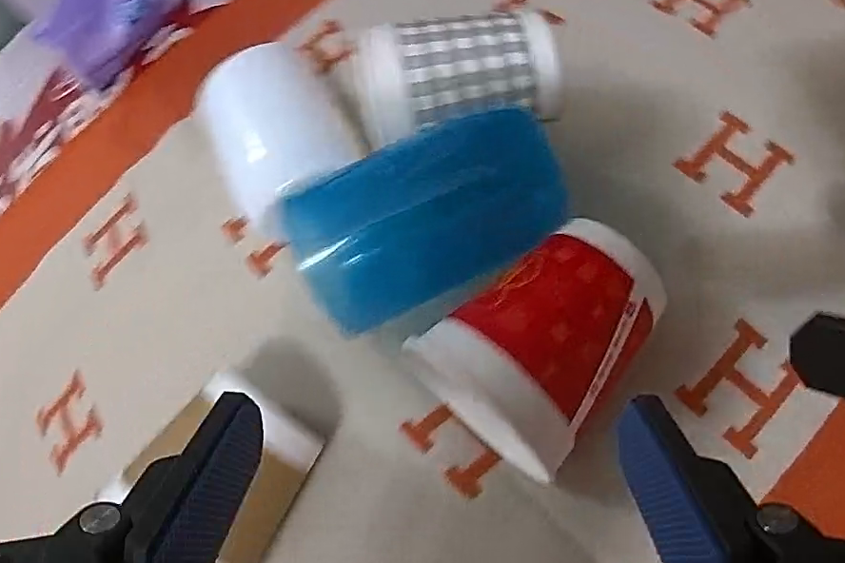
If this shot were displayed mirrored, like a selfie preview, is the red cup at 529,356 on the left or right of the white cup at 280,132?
left
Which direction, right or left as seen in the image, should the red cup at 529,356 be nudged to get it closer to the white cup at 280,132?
left
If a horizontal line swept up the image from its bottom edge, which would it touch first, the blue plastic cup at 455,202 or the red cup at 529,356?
the red cup
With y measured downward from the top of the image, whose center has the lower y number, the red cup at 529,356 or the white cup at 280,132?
the white cup
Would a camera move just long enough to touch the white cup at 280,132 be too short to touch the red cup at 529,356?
no
